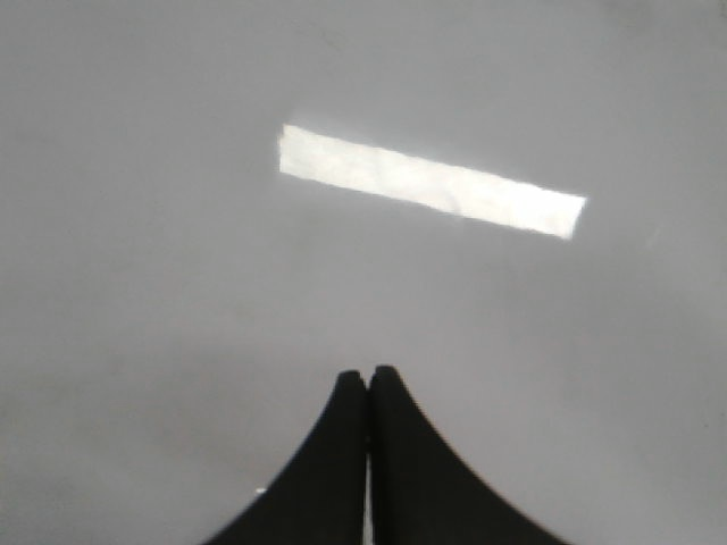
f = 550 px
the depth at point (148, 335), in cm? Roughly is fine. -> Around 20 centimetres
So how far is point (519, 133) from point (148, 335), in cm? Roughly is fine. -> Around 17 centimetres
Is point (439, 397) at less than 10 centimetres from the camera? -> No
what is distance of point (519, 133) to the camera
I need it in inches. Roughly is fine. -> Around 10 inches
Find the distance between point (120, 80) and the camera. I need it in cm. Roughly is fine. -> Around 23 centimetres
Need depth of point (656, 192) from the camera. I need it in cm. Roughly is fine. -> Around 24 centimetres
